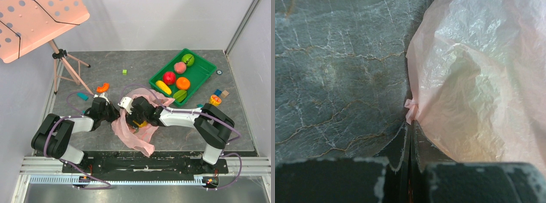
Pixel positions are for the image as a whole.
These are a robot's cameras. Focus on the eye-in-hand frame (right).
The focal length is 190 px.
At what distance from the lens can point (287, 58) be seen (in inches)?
3.54

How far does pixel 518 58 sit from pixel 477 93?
66mm

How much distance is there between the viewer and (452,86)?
0.529 feet

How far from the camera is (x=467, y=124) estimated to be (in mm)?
169

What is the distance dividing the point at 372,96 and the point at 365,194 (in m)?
0.099

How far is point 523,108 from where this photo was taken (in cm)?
19.3

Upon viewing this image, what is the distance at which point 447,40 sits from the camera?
15.0 cm

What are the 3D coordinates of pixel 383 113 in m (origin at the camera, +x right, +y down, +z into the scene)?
(-0.020, 0.009, 0.135)

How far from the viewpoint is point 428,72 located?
14.8 centimetres

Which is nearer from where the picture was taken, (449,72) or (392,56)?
(392,56)

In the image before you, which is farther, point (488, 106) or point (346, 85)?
point (488, 106)

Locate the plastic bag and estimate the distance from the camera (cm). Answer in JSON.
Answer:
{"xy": [495, 83], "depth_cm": 17.1}

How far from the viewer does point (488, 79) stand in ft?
0.542

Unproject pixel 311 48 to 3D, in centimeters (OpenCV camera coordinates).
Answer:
(-5.0, -2.7, 9.5)

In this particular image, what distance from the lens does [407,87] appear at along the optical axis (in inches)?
5.66

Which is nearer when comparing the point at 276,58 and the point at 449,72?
the point at 276,58

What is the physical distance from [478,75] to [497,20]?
0.193 feet

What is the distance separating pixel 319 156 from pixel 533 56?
0.209m
